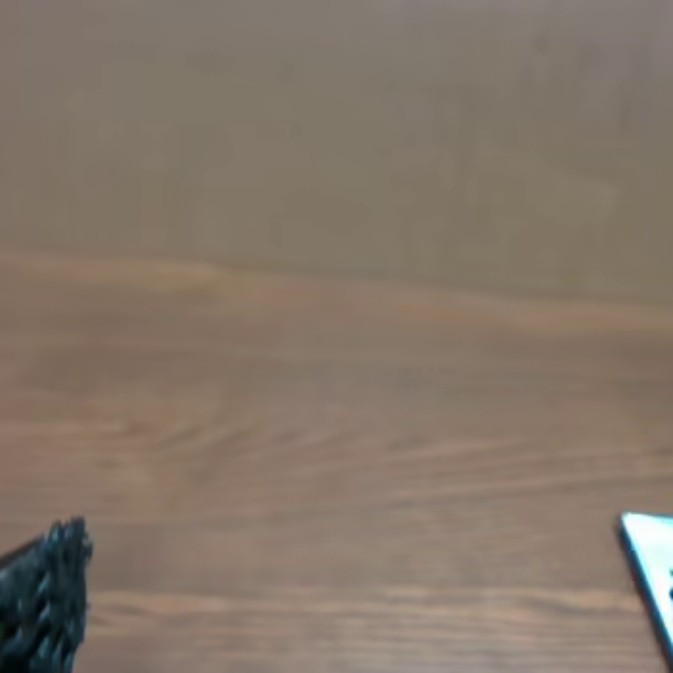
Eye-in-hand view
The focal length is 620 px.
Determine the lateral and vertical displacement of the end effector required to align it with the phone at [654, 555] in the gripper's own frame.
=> right by 15 centimetres and down by 18 centimetres
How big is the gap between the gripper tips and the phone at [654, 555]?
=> ~30 centimetres
